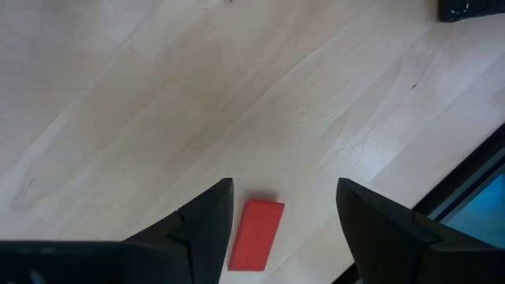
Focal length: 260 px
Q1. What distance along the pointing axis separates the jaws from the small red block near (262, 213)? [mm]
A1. About 22 mm

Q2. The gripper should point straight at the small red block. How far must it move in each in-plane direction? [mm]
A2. Left 6 mm and down 28 mm

